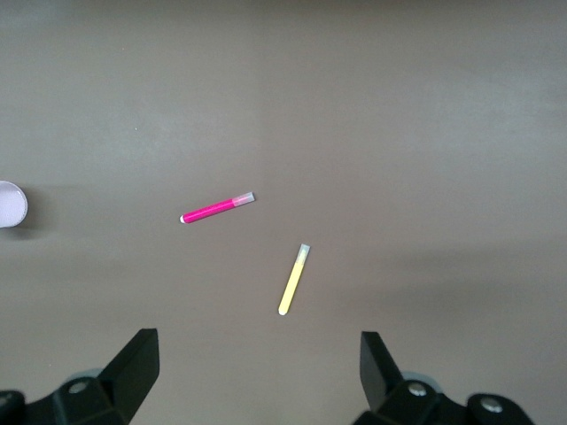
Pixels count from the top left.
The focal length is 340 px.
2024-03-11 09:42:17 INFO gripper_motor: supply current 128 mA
Measure the straight-line distance from the magenta pen @ (219, 210) to the yellow pen @ (294, 280). Answer in centimeters. A rough figure will do. Format: JSON -> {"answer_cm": 18}
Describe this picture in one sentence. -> Two slim markers, one pink and one yellow, lie on a plain grey surface, with a round white object at the left edge and black gripper fingers at the bottom.
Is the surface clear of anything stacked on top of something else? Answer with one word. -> Yes
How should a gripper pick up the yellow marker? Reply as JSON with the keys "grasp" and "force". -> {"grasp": "close the fingers across the middle of the barrel, from its two long sides", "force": "gentle"}
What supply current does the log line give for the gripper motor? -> The log gives a supply current of 128 mA.
